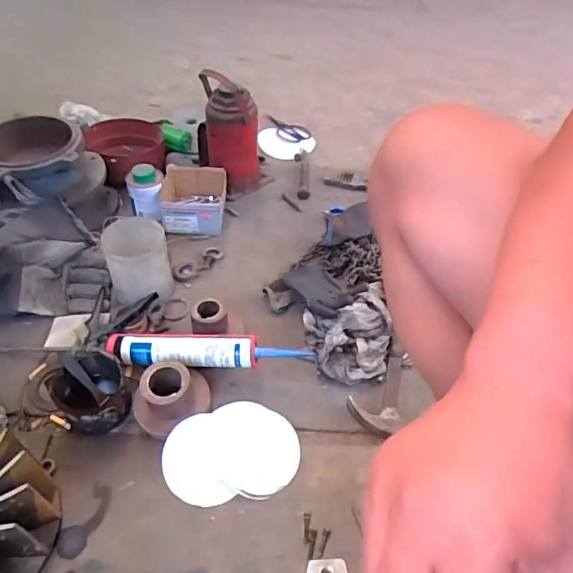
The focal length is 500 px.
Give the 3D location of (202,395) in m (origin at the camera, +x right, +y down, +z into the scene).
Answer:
(-0.134, 0.174, 0.800)

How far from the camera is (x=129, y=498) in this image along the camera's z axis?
0.709 meters

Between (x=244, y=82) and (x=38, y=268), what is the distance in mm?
1376

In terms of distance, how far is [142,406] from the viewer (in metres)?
0.787

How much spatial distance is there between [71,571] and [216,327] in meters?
0.395

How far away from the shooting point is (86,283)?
987 mm

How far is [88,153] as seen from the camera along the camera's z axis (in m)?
1.168

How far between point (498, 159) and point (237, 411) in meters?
0.554

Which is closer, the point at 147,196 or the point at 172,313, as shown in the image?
the point at 172,313

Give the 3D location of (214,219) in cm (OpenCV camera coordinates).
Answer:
(-16.3, -15.2, 113.8)

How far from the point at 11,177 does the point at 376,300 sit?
2.417 feet

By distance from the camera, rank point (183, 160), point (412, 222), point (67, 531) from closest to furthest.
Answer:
point (412, 222) < point (67, 531) < point (183, 160)

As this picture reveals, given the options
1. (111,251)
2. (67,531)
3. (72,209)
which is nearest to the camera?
(67,531)

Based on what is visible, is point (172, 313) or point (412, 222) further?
point (172, 313)

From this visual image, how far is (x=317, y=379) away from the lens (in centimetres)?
87.2

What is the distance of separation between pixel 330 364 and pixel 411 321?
1.346ft

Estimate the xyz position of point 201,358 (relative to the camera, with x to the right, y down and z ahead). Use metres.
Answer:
(-0.138, 0.118, 0.813)

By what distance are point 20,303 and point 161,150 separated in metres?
0.569

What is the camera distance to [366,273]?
1.040 metres

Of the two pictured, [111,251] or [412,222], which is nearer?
[412,222]

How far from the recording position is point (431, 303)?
0.452 meters

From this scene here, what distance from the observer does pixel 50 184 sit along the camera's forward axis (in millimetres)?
1022

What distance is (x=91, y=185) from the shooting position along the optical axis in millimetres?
1081
